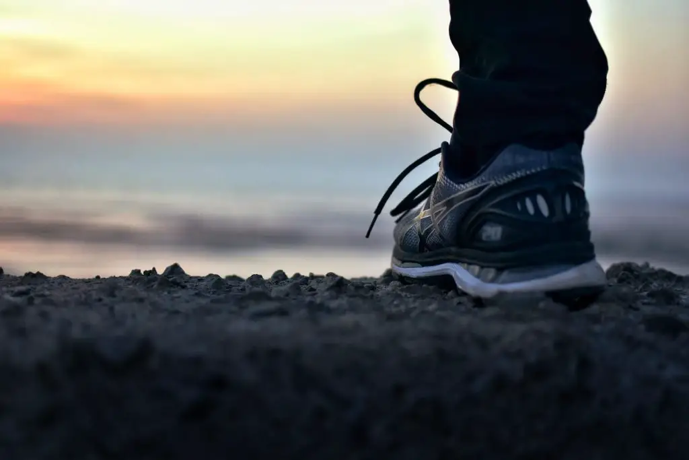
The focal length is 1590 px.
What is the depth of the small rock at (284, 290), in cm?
117.1
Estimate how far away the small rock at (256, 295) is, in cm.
110.4
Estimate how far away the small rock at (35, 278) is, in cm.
125.5
